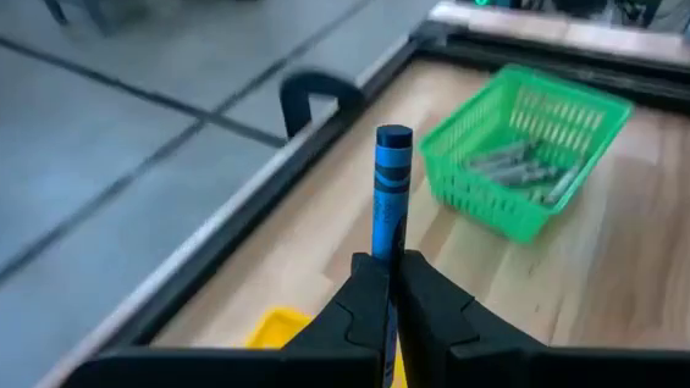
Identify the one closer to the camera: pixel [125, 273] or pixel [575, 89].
pixel [575, 89]
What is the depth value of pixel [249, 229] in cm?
32.7 cm
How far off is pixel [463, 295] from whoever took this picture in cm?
7.5 cm
